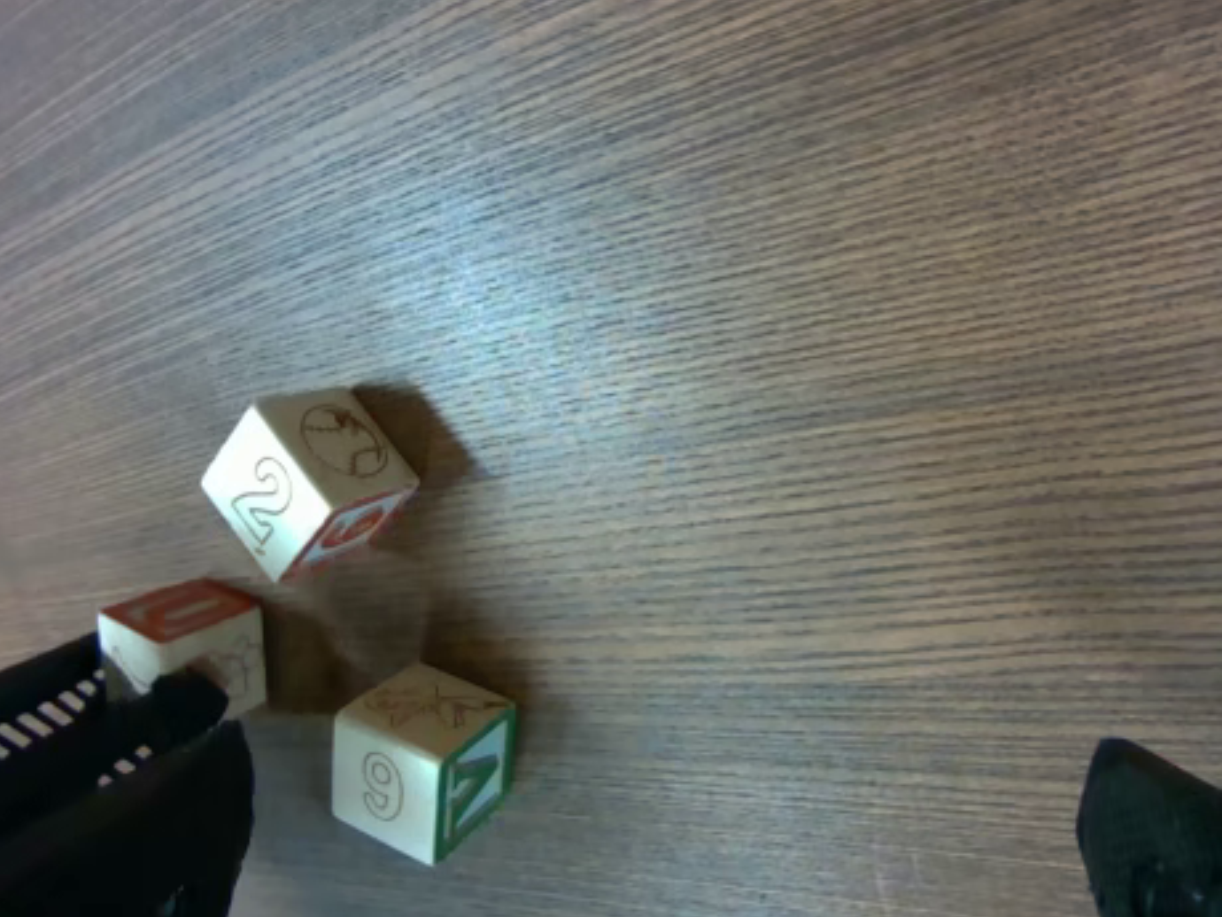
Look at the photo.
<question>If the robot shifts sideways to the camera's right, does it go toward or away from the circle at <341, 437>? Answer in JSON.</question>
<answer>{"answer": "away from"}</answer>
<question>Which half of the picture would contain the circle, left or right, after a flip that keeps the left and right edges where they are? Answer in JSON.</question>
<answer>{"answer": "left"}</answer>
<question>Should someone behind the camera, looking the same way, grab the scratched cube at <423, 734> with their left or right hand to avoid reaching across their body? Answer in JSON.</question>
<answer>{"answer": "left"}</answer>
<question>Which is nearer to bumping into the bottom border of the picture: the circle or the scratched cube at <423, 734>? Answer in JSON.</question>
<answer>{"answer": "the scratched cube"}</answer>
